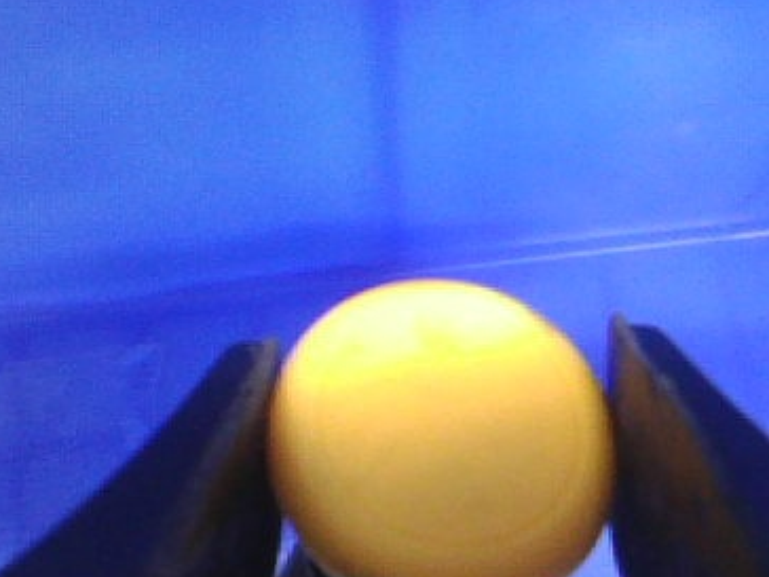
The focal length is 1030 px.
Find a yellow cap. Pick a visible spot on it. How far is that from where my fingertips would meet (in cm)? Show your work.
Where the fingertips would meet: pixel (445, 417), depth ≈ 11.7 cm
Yellow cap: pixel (442, 449), depth ≈ 9.9 cm
Forward = object depth - fingertip depth = 9.9 - 11.7 = -1.8 cm
Right of the fingertips ≈ 0.0 cm
Down from the fingertips ≈ -0.2 cm
Total distance = sqrt(forward^2 + right^2 + down^2) = sqrt((-1.8)^2 + 0.0^2 + (-0.2)^2) = 1.8 cm
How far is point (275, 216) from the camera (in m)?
0.17
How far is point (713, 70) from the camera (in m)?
0.14
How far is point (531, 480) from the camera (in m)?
0.10
